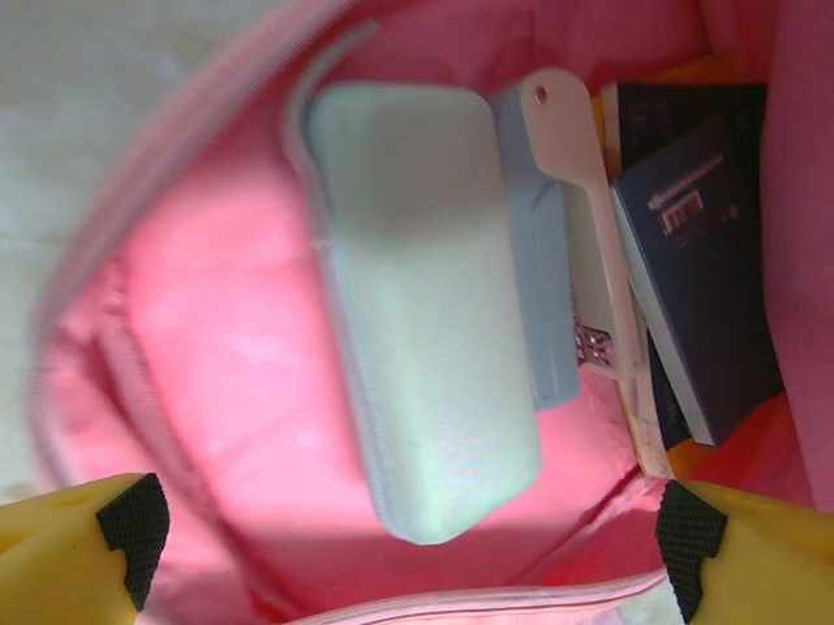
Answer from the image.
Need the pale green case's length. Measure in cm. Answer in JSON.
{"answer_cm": 17.0}
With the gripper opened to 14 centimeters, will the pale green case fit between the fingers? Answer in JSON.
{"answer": true}
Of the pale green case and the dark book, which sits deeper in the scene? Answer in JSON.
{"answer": "dark book"}
